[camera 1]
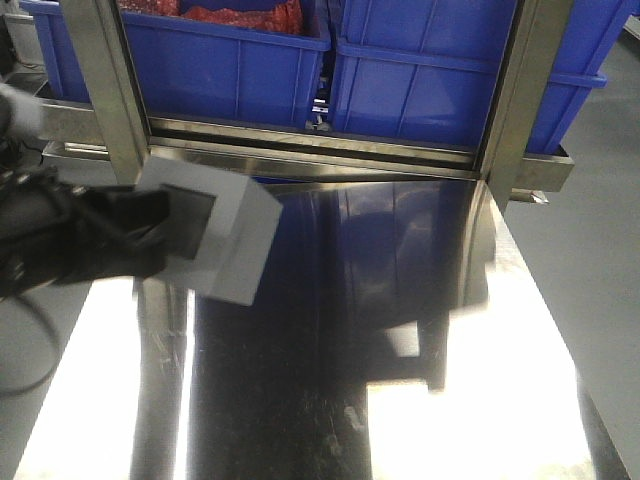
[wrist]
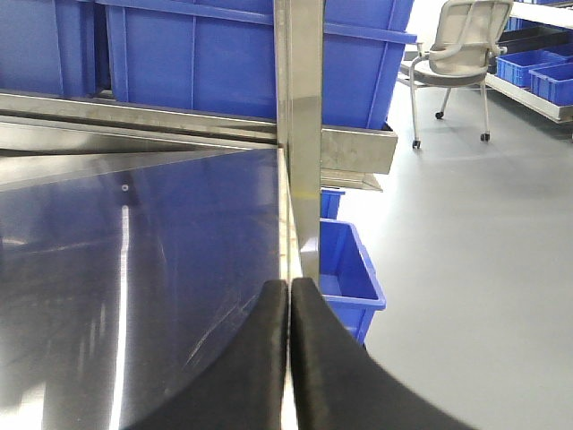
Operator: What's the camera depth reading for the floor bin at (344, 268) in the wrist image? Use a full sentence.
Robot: The distance from the camera to the floor bin at (344, 268) in the wrist image is 1267 mm.
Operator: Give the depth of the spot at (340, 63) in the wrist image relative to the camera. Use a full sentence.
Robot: The distance between the lens and the spot at (340, 63) in the wrist image is 704 mm.
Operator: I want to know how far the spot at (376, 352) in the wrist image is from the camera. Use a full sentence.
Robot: From where the picture was taken, the spot at (376, 352) in the wrist image is about 1340 mm away.
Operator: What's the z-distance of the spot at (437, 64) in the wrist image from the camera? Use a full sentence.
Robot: From where the picture was taken, the spot at (437, 64) in the wrist image is about 2672 mm away.
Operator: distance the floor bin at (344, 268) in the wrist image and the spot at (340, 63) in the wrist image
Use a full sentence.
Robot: The real-world distance between the floor bin at (344, 268) in the wrist image and the spot at (340, 63) in the wrist image is approximately 703 mm.
